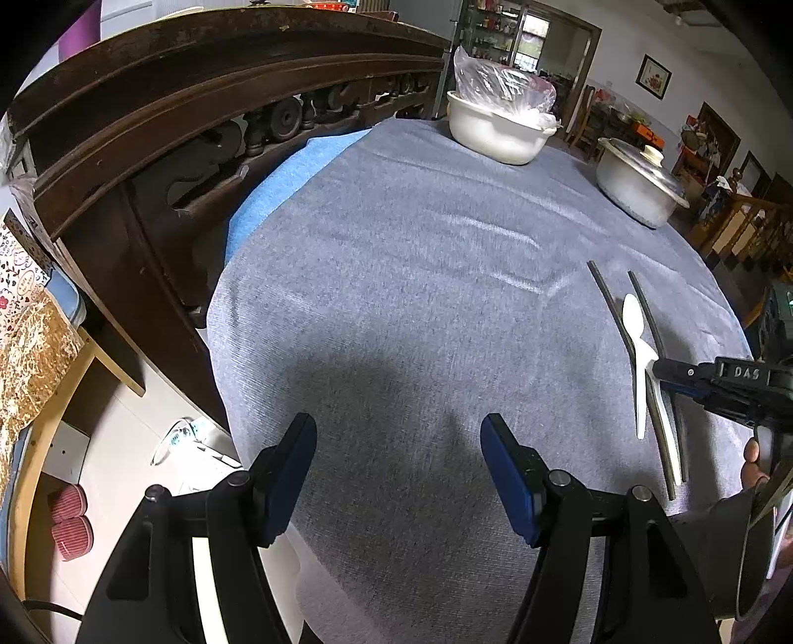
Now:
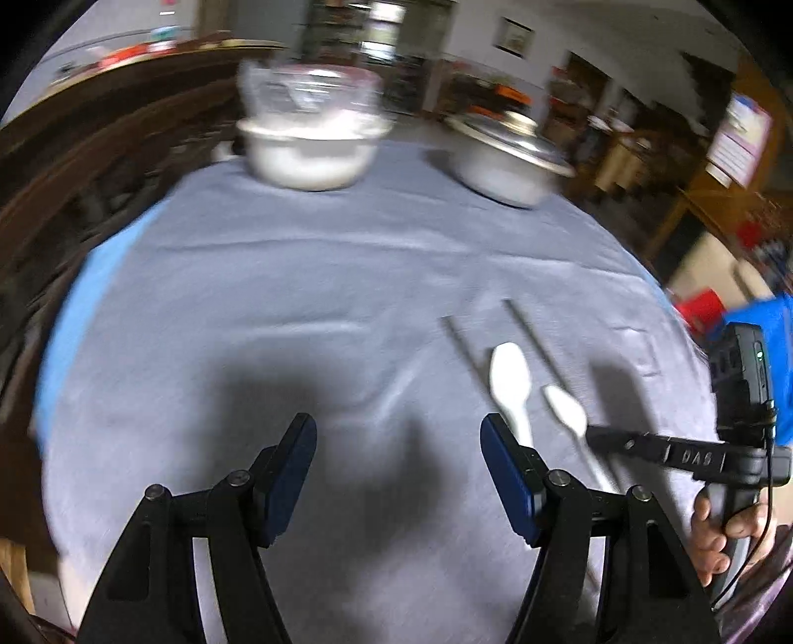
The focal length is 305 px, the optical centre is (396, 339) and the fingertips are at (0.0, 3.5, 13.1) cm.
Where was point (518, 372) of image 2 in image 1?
[637, 316]
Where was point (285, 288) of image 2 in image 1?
[483, 207]
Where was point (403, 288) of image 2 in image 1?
[563, 236]
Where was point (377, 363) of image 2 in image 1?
[547, 266]
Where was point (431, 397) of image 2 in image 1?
[579, 298]
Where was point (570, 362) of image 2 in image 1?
[667, 329]
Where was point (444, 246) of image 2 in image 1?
[589, 224]
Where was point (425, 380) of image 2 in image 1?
[576, 288]
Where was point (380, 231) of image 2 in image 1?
[546, 199]
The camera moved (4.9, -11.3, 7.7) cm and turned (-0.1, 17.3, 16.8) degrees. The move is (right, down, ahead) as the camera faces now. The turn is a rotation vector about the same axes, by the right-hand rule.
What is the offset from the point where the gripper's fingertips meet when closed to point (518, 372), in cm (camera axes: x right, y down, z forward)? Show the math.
In image 1: (637, 316)
Lens distortion: too large to triangulate
Depth by eye ≈ 21.5 cm
Right of the camera ≈ 9.2 cm
Down from the camera ≈ 2.4 cm
From the fingertips = (right, down, depth) − fingertips = (9.2, 2.4, 21.5) − (0.0, 3.5, 13.1) = (9.2, -1.1, 8.4) cm
Would closing now pinch that exact spot? no
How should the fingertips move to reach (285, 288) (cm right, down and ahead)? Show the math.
In image 1: (483, 207)
Lens distortion: too large to triangulate
Depth by eye ≈ 23.3 cm
Right of the camera ≈ -8.9 cm
Down from the camera ≈ -4.2 cm
From the fingertips = (right, down, depth) − fingertips = (-8.9, -4.2, 23.3) − (0.0, 3.5, 13.1) = (-8.9, -7.7, 10.2) cm
Would closing now pinch that exact spot? no
